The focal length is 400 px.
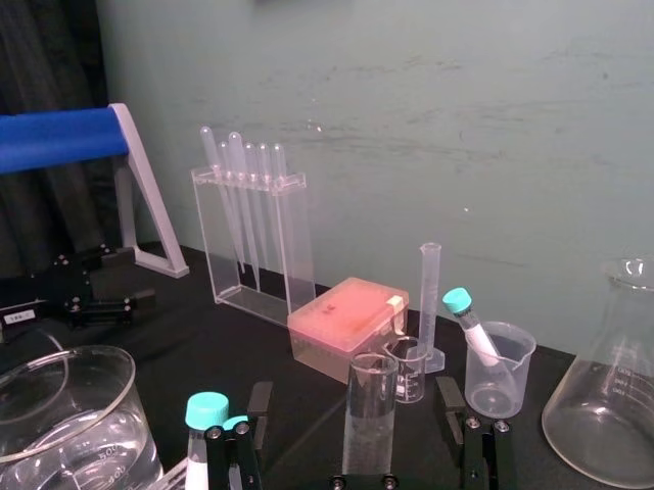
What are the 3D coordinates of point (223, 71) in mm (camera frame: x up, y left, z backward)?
(427, 256, -950)

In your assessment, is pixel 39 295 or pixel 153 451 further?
pixel 39 295

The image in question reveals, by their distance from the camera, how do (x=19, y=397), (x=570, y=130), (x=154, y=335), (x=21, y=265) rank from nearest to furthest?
1. (x=19, y=397)
2. (x=154, y=335)
3. (x=570, y=130)
4. (x=21, y=265)

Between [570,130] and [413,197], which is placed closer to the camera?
[570,130]

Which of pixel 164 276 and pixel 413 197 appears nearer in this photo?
pixel 164 276

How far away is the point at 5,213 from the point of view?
2.943ft

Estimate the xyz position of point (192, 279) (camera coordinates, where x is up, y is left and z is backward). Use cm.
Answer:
(-4.5, 22.4, -65.2)

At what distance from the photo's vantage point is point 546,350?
1.393 feet

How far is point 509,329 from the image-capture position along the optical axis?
1.158 ft

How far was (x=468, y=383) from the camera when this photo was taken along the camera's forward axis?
1.166ft

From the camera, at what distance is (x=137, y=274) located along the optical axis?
2.255 feet

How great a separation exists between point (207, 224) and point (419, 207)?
0.399 metres

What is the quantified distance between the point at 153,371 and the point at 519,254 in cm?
57.3

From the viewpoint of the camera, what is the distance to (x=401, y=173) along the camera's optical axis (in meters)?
0.754

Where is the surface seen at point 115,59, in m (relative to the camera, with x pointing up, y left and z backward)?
(0.585, 0.655, -1.214)

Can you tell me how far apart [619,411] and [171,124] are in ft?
3.917

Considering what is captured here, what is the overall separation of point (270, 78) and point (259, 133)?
0.429 feet

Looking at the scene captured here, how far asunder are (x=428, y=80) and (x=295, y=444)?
0.586 meters

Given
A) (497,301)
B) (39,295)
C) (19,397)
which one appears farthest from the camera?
(497,301)

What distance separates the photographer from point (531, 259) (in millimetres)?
659

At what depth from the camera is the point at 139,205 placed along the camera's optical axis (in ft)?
3.472

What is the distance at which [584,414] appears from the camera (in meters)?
0.308

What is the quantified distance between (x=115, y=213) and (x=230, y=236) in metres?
0.490
